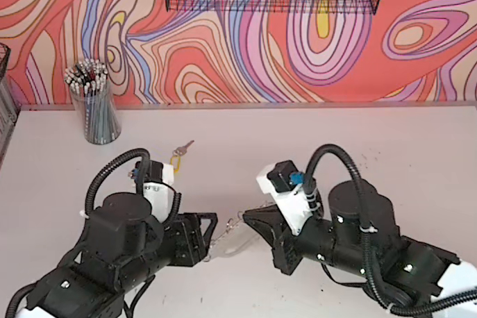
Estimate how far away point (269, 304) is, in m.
0.920
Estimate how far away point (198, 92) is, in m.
1.260
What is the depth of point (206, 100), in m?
1.270
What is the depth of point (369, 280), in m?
0.572
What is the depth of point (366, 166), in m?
1.135
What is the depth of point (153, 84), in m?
1.229
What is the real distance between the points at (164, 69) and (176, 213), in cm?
62.7
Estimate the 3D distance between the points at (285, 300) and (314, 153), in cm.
44.3
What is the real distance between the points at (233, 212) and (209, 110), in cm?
55.7
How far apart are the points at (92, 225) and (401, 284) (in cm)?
34.8
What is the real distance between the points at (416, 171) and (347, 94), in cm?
26.3
